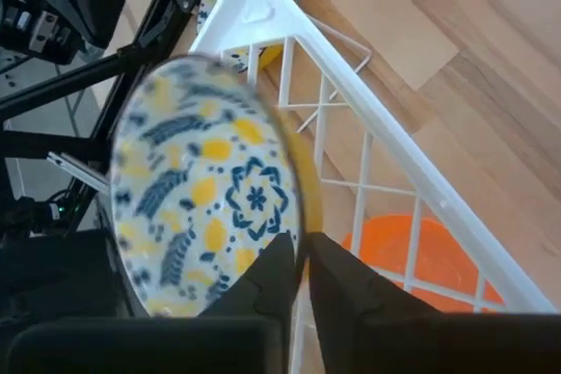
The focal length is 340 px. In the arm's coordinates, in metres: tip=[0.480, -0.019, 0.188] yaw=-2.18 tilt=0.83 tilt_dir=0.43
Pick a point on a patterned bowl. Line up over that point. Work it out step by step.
Patterned bowl: pixel (207, 196)
Going straight down, the gripper lands at: (459, 220)
Offset right in the image ≈ -0.053 m
Offset up in the image ≈ 0.015 m
Image right, in the arm's axes = (cos(yaw), sin(yaw)) = (cos(-2.18), sin(-2.18)) = (-0.572, -0.820)
Image up, in the arm's axes = (-sin(yaw), cos(yaw)) = (0.820, -0.572)
Move = offset right × image right + offset up × image up = -0.053 × (-0.572, -0.820) + 0.015 × (0.820, -0.572) = (0.043, 0.035) m
Goal = tip + move = (0.480, -0.019) + (0.043, 0.035) = (0.523, 0.016) m
Distance to move = √(0.043² + 0.035²) = 0.055 m
Lined up to begin with (within 0.02 m)? 0.055 ≥ 0.02, so no
